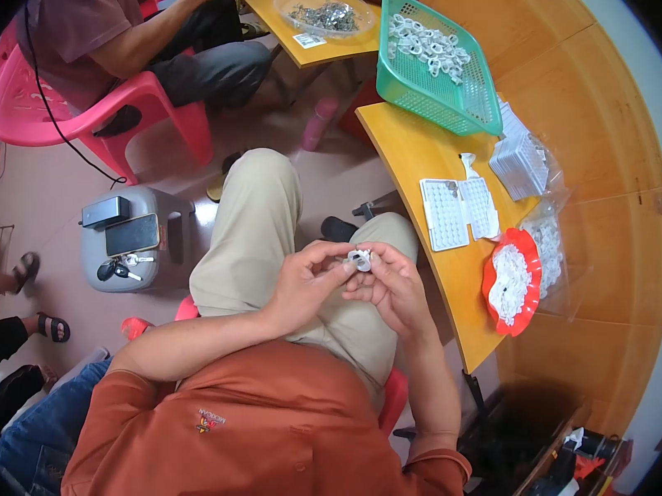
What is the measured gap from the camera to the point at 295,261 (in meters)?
0.30

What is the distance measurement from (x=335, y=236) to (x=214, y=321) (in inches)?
26.18

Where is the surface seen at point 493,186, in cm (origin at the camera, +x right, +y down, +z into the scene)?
(40.0, -15.1, 51.9)

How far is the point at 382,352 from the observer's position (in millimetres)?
451

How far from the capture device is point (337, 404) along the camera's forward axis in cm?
27.2

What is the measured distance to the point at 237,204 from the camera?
1.192 ft

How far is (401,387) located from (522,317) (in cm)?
32.9

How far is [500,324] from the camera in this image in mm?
427

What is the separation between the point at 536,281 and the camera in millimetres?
479

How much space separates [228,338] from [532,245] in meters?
0.65

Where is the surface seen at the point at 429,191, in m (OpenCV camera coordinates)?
(0.179, -0.103, 0.430)

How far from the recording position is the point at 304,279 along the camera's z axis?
29.8 cm

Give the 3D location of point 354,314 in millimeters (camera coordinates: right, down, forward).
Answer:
(44, 125, 463)

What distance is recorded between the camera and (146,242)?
0.45m

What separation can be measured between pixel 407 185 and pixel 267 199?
24.0 cm

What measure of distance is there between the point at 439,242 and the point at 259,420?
1.298 ft

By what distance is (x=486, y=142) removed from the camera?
1.693 ft

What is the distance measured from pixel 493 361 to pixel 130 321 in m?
1.72
